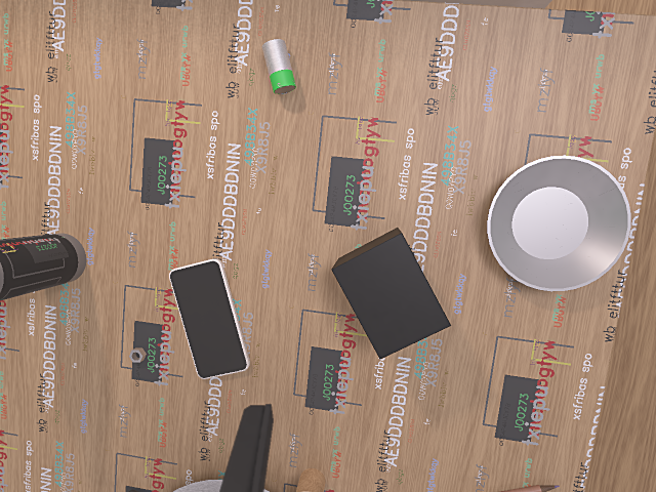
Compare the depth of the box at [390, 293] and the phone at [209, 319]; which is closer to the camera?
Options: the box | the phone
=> the box
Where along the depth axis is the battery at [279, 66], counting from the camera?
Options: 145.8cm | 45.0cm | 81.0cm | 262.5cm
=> 45.0cm
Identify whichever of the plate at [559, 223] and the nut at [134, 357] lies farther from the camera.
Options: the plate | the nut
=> the nut
